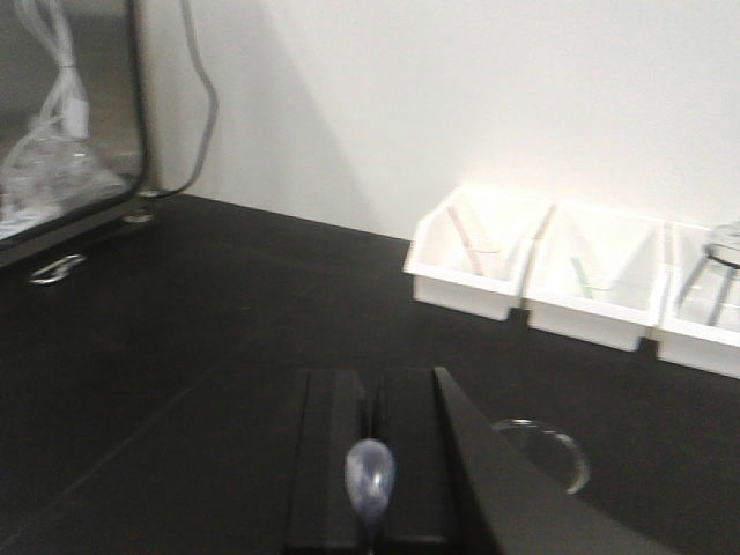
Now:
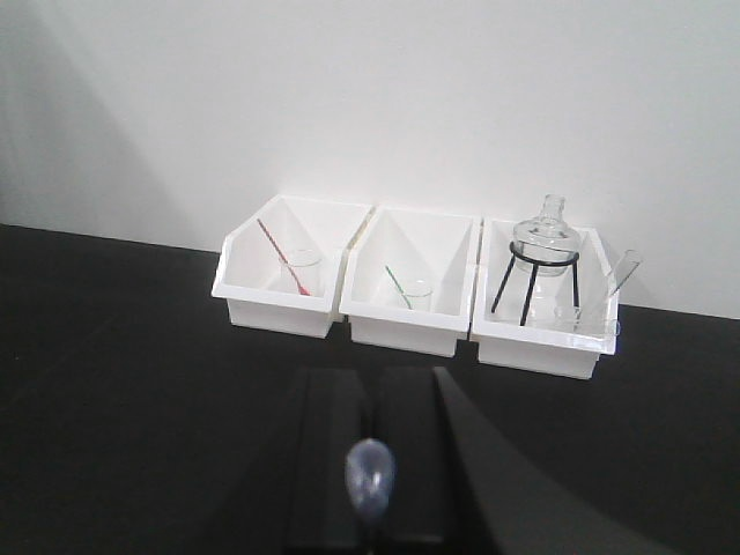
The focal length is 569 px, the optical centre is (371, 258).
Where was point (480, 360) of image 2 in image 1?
[661, 357]
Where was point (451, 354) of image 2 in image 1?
[632, 348]
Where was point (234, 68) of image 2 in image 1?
[434, 70]
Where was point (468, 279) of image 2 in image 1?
[658, 276]
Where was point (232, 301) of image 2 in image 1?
[423, 278]
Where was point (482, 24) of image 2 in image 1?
[690, 31]
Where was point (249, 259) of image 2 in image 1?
[436, 242]
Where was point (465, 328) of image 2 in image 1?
[651, 323]
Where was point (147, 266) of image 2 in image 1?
[337, 243]
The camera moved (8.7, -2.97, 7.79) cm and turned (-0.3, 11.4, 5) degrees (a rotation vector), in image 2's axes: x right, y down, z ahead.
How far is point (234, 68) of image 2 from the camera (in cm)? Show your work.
In image 1: (434, 70)
Lens distortion: small
Without the rotation = (434, 70) rotated by (0.3, -11.4, -5) degrees = (304, 67)
Shift in x = 304 - 234 = 70 px
Pixels from centre = 304 - 371 = -67 px
Depth = (focal length × move right - pixels from centre × move ahead) / shift = (569 × 8.7 - (-67) × 7.79) / 70 = (4950.3 - (-521.93)) / 70 = 5472.23 / 70 = 78.2 cm
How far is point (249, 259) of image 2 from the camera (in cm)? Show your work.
In image 1: (436, 242)
Lens distortion: small
Without the rotation = (436, 242) rotated by (0.3, -11.4, -5) degrees = (321, 238)
Shift in x = 321 - 249 = 72 px
Pixels from centre = 321 - 371 = -50 px
Depth = (focal length × move right - pixels from centre × move ahead) / shift = (569 × 8.7 - (-50) × 7.79) / 72 = (4950.3 - (-389.5)) / 72 = 5339.8 / 72 = 74.2 cm
